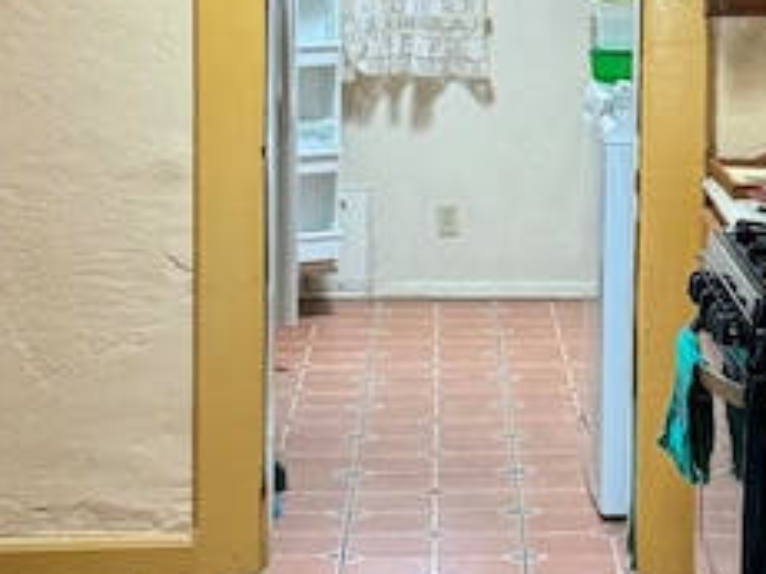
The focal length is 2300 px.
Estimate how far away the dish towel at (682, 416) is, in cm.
396.9
